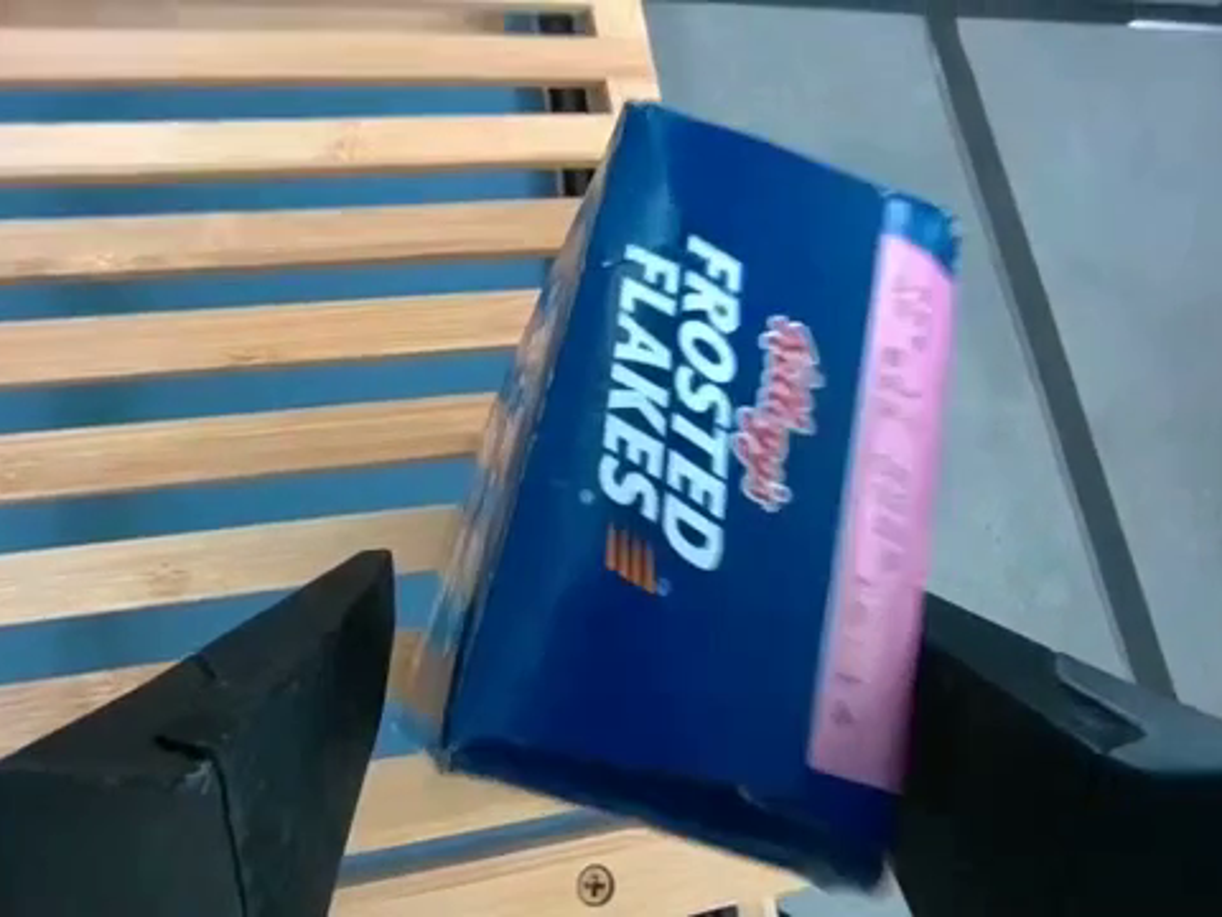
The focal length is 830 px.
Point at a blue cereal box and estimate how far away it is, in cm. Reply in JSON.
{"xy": [660, 673], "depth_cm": 7.3}
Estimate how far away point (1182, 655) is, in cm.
135.3
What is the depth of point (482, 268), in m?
0.223
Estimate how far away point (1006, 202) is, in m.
1.577
